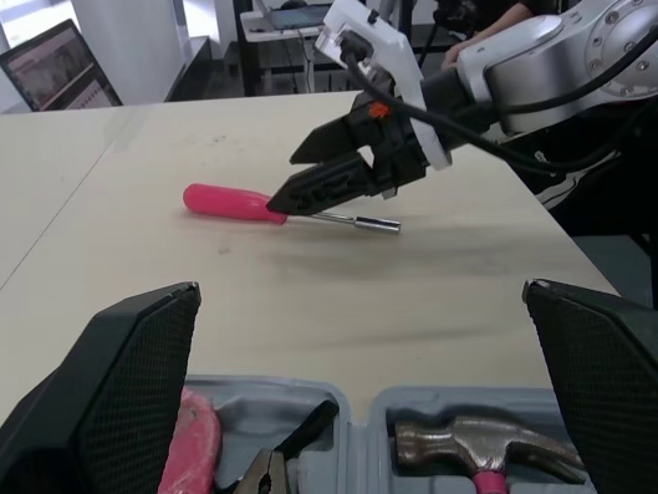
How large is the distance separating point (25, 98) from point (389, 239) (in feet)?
2.696

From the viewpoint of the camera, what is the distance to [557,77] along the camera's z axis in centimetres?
26.5

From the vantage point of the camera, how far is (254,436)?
0.216 metres

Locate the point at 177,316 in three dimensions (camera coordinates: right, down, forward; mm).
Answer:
(-28, 13, 90)

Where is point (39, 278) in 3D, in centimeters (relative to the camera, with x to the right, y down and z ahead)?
(-21.0, 2.3, 34.6)

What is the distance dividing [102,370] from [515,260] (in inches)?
11.61

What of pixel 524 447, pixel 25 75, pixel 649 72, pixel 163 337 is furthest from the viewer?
pixel 25 75

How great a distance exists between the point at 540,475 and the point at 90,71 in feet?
4.074

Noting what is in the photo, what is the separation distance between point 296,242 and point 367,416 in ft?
0.519

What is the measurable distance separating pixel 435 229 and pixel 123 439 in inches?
12.04

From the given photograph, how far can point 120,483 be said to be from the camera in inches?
2.56

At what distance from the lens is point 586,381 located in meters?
0.080

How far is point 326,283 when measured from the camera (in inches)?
12.20

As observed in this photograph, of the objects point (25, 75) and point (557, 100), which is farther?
point (25, 75)

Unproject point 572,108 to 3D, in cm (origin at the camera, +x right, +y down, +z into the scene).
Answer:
(13.8, -7.8, 27.3)

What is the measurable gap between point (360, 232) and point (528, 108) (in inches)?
5.48

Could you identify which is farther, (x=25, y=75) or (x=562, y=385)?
(x=25, y=75)

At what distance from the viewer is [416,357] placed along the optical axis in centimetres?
25.2

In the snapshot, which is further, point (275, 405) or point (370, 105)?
point (370, 105)

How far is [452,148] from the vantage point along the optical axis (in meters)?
0.300

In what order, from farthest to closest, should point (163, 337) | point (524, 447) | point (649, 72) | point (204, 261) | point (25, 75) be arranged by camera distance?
point (25, 75), point (204, 261), point (649, 72), point (524, 447), point (163, 337)

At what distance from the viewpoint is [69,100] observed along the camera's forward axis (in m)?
1.008

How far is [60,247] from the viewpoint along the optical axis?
379 millimetres
